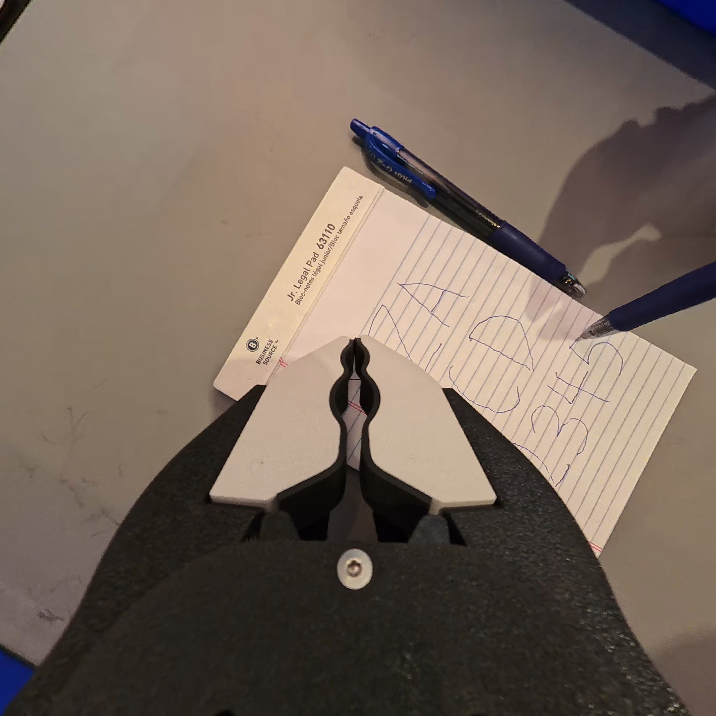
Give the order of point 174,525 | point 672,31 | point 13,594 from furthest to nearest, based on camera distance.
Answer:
point 672,31 → point 13,594 → point 174,525

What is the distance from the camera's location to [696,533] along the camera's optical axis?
5.84 inches

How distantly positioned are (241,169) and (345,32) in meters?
0.090

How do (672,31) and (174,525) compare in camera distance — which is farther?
(672,31)

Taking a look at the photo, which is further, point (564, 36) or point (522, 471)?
point (564, 36)

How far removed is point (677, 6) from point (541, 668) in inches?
11.48

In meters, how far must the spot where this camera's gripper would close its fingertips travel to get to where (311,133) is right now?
0.109

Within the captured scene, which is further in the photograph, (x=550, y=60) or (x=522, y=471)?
(x=550, y=60)

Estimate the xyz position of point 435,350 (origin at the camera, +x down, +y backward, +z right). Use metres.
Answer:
(-0.004, -0.149, 0.038)

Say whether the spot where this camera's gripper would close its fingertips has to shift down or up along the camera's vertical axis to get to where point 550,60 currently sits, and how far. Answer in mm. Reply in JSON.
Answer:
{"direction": "up", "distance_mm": 149}

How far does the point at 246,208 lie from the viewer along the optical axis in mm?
151

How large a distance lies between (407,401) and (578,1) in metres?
0.237

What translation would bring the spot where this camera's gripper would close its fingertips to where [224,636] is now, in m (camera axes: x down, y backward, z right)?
(0.047, 0.103, -0.018)

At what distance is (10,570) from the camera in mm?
140

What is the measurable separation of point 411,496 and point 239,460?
1.59 inches

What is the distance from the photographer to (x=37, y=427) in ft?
0.469

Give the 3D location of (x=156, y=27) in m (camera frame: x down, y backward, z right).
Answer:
(-0.169, -0.153, -0.103)

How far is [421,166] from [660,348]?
0.151 metres

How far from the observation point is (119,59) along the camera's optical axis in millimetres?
152

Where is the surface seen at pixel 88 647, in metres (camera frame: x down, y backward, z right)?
(0.042, -0.043, -0.039)

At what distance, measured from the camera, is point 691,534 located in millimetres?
148

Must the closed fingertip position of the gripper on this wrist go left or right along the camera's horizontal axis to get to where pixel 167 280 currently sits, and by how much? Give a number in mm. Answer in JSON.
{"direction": "left", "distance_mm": 93}

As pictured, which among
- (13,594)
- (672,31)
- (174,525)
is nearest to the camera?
(174,525)

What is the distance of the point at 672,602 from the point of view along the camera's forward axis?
0.481ft

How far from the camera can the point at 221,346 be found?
5.80 inches

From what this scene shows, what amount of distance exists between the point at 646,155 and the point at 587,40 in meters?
0.069

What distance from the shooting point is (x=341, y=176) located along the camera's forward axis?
0.150 meters
